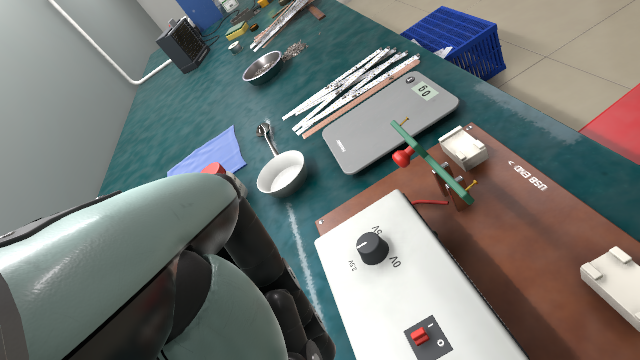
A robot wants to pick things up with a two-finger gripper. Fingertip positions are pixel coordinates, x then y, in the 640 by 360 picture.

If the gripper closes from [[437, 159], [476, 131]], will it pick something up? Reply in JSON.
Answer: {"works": true}

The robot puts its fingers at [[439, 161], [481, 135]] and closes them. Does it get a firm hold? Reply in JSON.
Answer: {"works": true}

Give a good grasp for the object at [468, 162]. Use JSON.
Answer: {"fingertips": [[445, 163], [482, 139]]}

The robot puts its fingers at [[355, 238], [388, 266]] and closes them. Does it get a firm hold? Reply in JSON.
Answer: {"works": true}

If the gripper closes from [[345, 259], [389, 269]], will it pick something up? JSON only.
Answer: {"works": false, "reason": "slips"}

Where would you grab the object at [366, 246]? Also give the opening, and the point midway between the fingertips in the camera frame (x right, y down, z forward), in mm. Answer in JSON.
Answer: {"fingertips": [[354, 265], [393, 235]], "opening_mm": 51, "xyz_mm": [56, 73, 382]}

